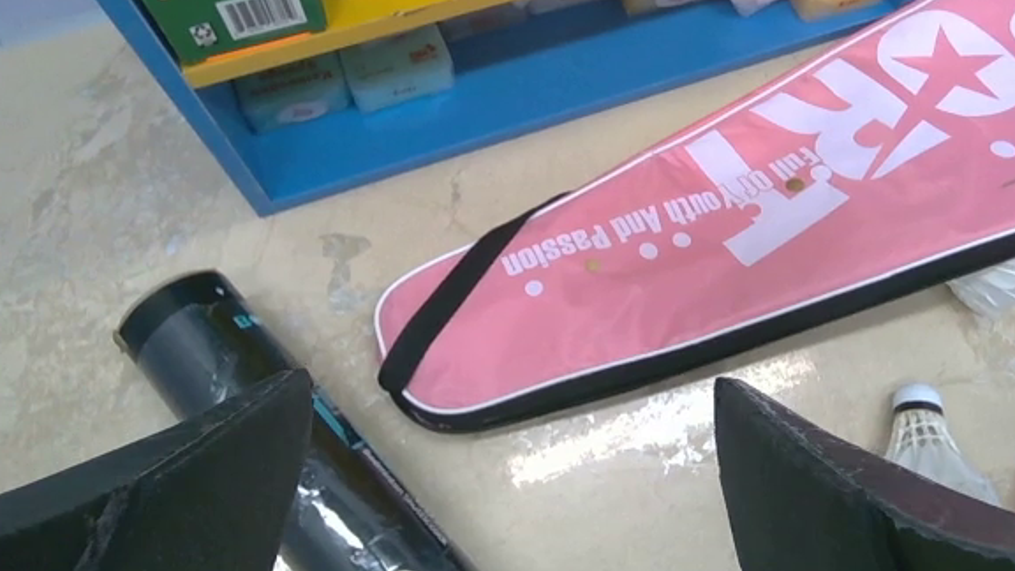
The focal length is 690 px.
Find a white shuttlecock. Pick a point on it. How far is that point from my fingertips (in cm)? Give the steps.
Where the fingertips would meet: pixel (510, 385), depth ≈ 14.8 cm
White shuttlecock: pixel (989, 293), depth ≈ 41.7 cm
Forward = object depth − fingertip depth = 41.7 − 14.8 = 26.9 cm
Right of the fingertips ≈ 27.8 cm
Down from the fingertips ≈ -1.1 cm
Distance = √(forward² + right² + down²) = √(26.9² + 27.8² + (-1.1)²) = 38.7 cm
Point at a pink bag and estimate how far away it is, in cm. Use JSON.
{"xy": [927, 152], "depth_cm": 44.2}
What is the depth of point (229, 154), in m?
0.391
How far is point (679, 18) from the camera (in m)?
0.519
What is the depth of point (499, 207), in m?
0.466
